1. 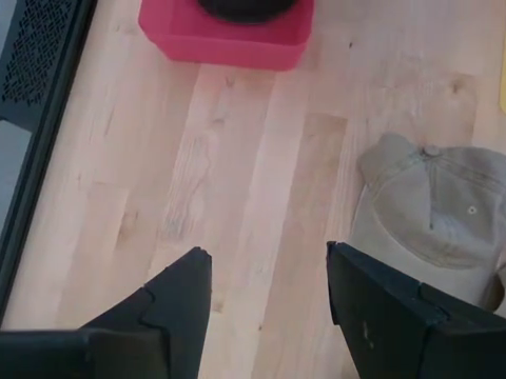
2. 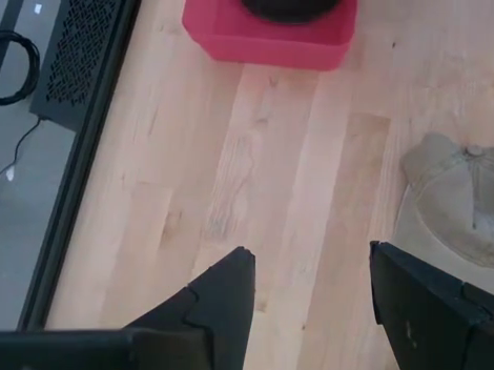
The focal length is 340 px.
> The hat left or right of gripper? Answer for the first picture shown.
right
